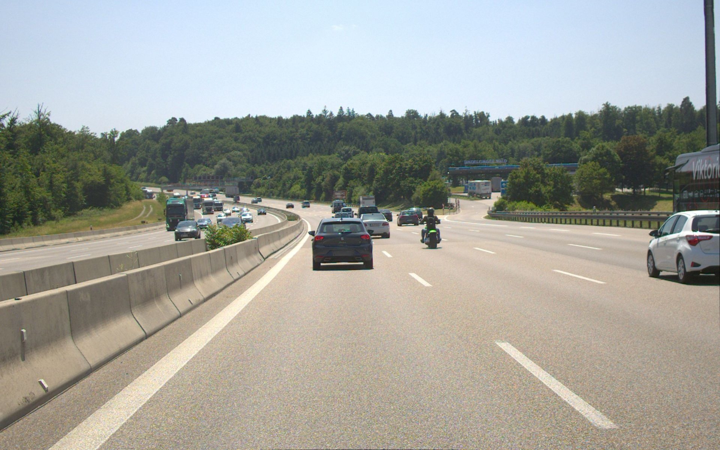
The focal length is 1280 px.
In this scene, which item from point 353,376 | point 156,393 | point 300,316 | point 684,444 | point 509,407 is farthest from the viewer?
point 300,316

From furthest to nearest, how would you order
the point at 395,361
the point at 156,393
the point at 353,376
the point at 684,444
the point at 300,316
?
the point at 300,316, the point at 395,361, the point at 353,376, the point at 156,393, the point at 684,444

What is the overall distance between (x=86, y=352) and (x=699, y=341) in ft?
26.4

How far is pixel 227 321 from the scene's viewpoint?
2023 cm

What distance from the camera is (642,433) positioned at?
940 cm

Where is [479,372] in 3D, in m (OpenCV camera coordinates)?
(1.26, 1.57, 13.27)

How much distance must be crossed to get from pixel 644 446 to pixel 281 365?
5.83m

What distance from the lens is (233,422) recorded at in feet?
33.1

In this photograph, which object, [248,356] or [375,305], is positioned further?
[375,305]

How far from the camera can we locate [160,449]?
8.92 metres

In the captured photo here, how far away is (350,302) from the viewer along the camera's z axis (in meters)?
24.3

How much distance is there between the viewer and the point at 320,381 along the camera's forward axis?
1266 centimetres

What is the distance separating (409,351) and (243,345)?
7.34 feet

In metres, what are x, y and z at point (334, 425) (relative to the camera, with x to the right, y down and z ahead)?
(-0.17, 1.57, 9.87)

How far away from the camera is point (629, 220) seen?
77.5 m

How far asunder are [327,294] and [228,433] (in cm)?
1800

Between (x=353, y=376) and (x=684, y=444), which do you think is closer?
(x=684, y=444)

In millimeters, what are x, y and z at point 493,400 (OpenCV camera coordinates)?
(1185, 1559, 11219)

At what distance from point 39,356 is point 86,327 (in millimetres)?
1884

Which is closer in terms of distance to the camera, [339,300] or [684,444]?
[684,444]

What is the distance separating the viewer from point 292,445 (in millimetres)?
8977

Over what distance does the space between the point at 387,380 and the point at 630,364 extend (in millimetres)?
2891

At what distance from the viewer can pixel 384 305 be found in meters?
23.6
